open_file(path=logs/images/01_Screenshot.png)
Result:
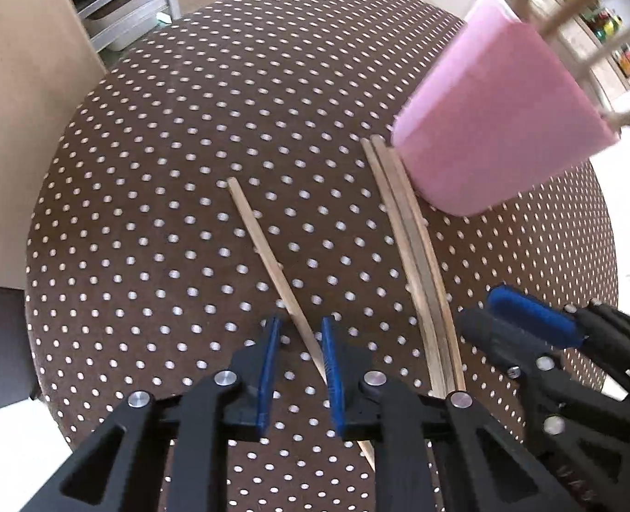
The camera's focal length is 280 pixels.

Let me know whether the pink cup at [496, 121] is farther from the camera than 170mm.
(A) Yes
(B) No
B
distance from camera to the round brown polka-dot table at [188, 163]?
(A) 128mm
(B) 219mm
A
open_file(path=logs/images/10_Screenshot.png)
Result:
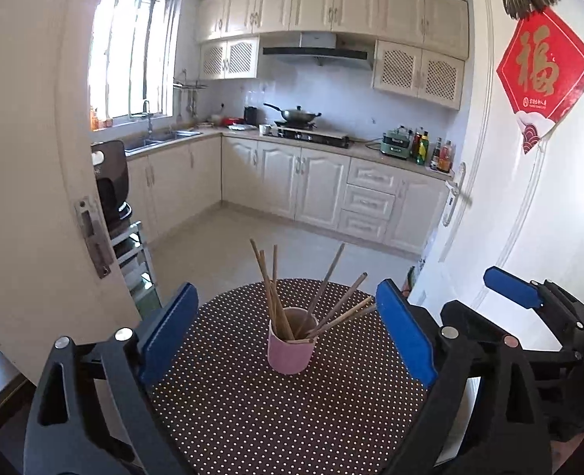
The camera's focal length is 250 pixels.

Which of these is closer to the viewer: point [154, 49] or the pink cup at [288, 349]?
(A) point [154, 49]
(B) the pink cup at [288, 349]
B
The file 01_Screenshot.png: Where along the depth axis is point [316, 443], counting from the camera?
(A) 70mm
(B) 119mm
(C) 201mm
B
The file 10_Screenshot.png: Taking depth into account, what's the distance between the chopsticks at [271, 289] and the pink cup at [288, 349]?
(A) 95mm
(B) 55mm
A
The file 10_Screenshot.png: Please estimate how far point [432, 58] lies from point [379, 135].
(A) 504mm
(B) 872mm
B
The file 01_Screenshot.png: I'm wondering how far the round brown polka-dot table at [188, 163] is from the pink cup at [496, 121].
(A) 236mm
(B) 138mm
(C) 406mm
B
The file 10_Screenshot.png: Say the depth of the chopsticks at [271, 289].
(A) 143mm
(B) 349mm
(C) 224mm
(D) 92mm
B
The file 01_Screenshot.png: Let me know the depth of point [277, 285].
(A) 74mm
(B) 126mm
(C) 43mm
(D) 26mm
B
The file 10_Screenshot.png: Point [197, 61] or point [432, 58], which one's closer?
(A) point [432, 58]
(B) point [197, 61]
A
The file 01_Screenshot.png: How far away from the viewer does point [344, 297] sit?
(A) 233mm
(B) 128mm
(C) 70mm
B
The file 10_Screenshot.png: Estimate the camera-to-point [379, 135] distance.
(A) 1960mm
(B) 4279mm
A
